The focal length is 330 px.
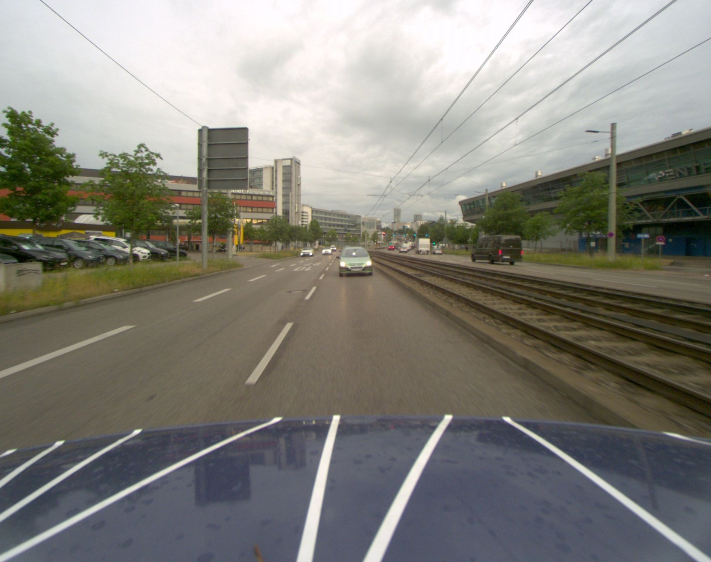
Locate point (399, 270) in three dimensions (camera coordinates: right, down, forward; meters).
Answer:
(2.71, -0.72, 21.33)

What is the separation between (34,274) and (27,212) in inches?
531

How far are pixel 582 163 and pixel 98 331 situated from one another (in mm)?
71285

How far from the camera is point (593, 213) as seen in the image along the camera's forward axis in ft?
99.1

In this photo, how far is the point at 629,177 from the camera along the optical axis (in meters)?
51.4

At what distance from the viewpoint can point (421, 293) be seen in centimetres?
1035

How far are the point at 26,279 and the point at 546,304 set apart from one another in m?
14.7

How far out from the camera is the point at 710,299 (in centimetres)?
1081

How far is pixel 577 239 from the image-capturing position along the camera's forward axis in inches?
2491

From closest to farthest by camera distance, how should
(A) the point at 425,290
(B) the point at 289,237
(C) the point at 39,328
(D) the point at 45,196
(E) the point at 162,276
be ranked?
(C) the point at 39,328 → (A) the point at 425,290 → (E) the point at 162,276 → (D) the point at 45,196 → (B) the point at 289,237

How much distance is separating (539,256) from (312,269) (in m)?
26.6

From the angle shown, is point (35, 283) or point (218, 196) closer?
point (35, 283)

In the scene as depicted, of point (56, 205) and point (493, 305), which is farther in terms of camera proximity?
point (56, 205)

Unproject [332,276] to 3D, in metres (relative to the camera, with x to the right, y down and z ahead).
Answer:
(-1.38, -0.30, 18.20)

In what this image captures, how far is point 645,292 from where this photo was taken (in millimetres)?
11881

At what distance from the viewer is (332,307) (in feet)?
30.4

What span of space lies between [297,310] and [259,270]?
15425 millimetres

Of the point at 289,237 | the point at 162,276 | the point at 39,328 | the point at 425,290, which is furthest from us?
the point at 289,237

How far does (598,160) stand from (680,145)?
39.3 ft

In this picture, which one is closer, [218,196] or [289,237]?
[218,196]

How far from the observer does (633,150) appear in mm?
48543

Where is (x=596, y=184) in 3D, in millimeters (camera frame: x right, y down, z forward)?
(22056, -9022, 31186)

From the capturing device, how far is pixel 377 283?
14.5 m
